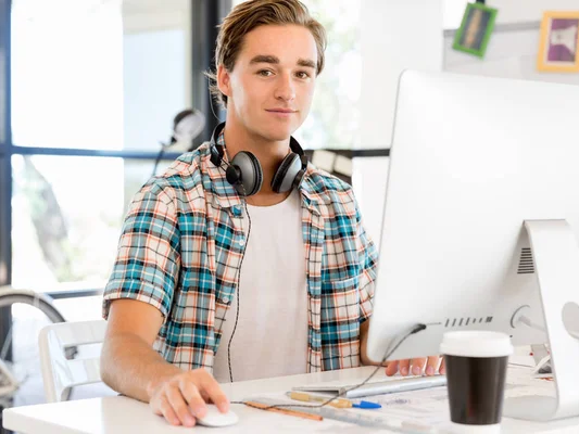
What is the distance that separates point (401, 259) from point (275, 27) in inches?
37.6

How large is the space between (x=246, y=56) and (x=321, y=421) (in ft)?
3.18

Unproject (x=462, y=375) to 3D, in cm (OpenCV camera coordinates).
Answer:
(18, 17, 92)

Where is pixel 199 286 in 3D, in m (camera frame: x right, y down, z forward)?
(-0.17, 0.14, 1.68)

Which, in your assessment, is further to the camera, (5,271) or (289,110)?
(5,271)

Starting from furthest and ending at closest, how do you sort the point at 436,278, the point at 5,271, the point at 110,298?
the point at 5,271
the point at 110,298
the point at 436,278

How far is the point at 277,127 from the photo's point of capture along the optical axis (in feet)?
5.86

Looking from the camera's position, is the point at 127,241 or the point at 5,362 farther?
the point at 5,362

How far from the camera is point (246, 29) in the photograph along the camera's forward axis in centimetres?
186

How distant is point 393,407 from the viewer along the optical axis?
1.17 metres

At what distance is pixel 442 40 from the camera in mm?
3670

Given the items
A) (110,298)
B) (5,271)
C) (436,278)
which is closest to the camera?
(436,278)

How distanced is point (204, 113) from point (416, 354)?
147 inches

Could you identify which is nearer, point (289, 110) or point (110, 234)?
point (289, 110)

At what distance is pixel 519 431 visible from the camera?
1.03 meters

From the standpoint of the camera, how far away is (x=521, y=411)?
112 centimetres

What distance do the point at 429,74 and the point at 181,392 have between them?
1.61ft

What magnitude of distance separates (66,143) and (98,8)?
0.69 m

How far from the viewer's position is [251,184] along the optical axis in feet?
5.69

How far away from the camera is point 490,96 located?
1.06 metres

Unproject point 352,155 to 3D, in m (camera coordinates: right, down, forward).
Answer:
(0.31, -0.30, 4.23)

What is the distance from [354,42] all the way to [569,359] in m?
3.45

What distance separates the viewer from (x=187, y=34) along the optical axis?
465 centimetres
